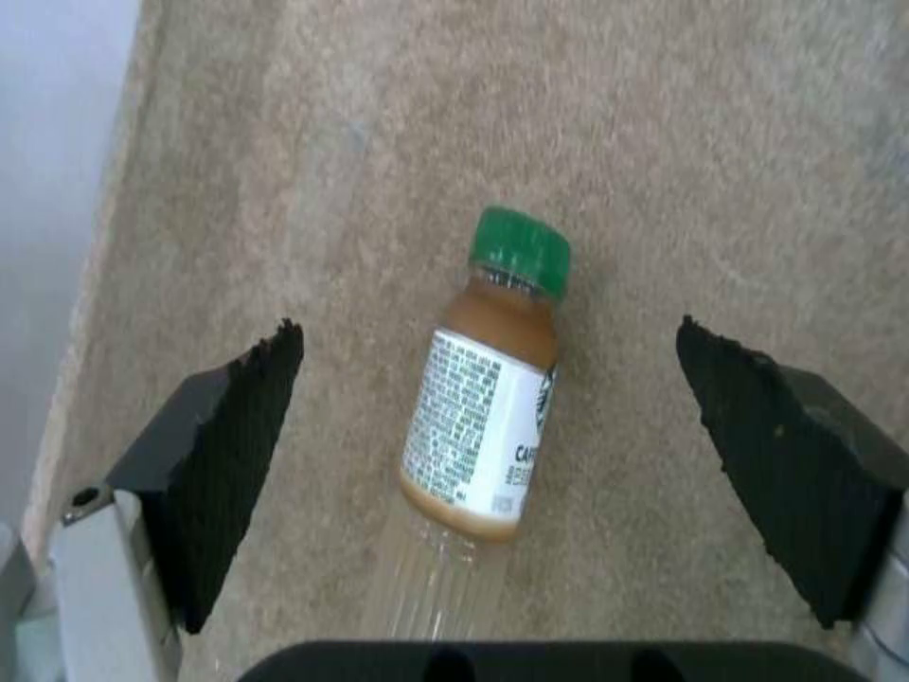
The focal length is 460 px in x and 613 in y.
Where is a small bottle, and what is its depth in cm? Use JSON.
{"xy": [481, 410], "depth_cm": 15.8}
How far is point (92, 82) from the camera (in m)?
0.332
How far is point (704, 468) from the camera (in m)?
0.171
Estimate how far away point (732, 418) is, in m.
0.101
